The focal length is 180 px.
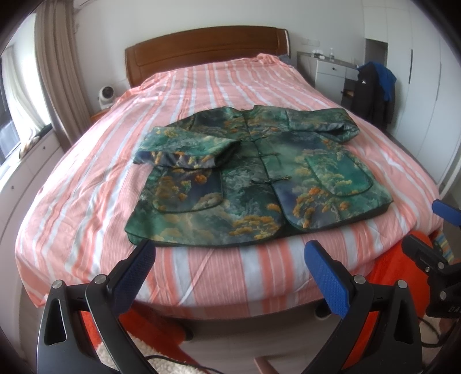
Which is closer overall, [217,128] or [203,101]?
[217,128]

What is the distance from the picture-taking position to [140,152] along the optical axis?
42.4 centimetres

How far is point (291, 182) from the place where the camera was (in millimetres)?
340

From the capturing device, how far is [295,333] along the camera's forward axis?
1.639 feet

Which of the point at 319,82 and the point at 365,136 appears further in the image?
the point at 319,82

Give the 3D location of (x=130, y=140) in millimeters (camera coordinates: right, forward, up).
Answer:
(-374, 593, 190)

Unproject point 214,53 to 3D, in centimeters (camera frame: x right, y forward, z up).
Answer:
(-13.8, 146.9, 144.3)

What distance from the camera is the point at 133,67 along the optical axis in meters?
1.422

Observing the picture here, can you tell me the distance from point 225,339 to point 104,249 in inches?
22.33

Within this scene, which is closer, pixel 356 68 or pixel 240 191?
pixel 240 191

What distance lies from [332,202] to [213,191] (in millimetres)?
226

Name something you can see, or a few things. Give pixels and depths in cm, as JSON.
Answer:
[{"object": "bed", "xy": [202, 95], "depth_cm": 97.7}, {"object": "green padded jacket", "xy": [254, 176], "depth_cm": 36.3}]

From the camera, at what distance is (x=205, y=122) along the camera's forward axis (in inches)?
23.18

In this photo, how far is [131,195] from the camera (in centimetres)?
38.2

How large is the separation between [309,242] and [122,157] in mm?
587

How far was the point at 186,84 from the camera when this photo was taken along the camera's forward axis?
1259mm

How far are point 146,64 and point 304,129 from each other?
1.903 meters

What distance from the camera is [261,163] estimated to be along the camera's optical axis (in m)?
0.400
